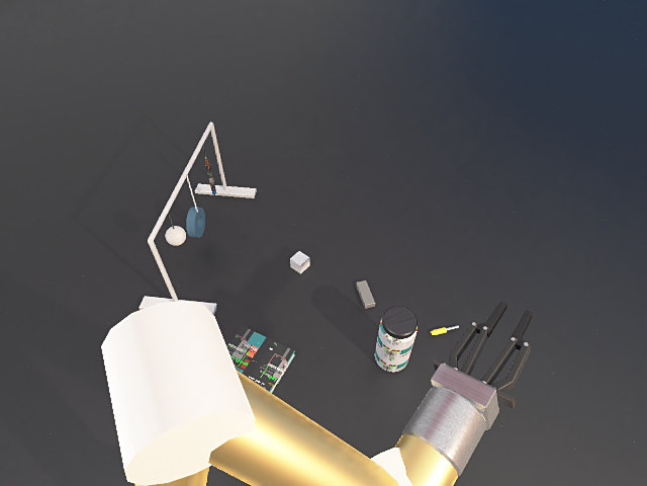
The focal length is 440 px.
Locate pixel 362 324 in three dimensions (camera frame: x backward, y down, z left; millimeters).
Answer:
(-914, 168, -80)

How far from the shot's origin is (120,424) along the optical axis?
282 millimetres

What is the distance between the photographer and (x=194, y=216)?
0.985 m

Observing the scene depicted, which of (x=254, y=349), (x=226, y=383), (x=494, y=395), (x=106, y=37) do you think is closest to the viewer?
(x=226, y=383)

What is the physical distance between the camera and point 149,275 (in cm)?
99.8

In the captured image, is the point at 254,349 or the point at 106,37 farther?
the point at 106,37

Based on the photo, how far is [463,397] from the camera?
0.470m

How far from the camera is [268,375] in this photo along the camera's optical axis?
0.823m

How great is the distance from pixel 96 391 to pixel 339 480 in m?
0.634

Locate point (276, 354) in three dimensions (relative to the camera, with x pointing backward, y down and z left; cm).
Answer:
(-85.1, 21.5, 9.0)

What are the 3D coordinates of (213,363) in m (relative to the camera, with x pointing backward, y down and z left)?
(-0.304, 0.083, 0.075)

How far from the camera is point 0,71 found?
164.1cm

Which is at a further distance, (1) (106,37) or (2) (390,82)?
(1) (106,37)

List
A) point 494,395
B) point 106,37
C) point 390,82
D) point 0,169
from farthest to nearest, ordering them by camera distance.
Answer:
1. point 106,37
2. point 390,82
3. point 0,169
4. point 494,395

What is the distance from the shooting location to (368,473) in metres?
0.389

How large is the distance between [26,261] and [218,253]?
1.452 feet

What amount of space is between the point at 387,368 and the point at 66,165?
1.064 m

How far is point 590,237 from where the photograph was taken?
1.079m

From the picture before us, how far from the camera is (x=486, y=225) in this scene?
1106mm

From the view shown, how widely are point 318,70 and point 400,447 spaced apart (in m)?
1.468

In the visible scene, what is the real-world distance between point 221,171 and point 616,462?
3.300 feet

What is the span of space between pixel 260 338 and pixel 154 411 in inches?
24.05
